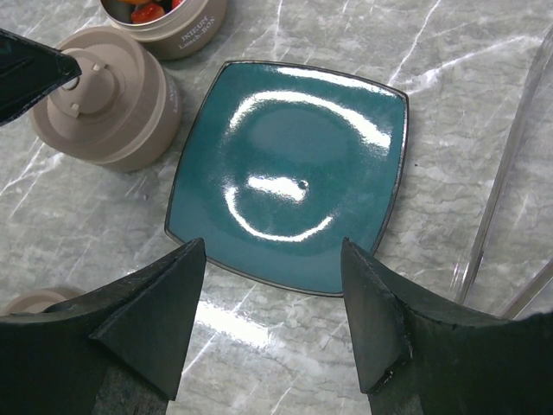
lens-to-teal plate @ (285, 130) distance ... 294 mm
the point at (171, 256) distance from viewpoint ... 120 mm
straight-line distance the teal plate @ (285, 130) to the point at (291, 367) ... 197 mm
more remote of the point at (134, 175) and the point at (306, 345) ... the point at (134, 175)
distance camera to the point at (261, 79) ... 302 mm
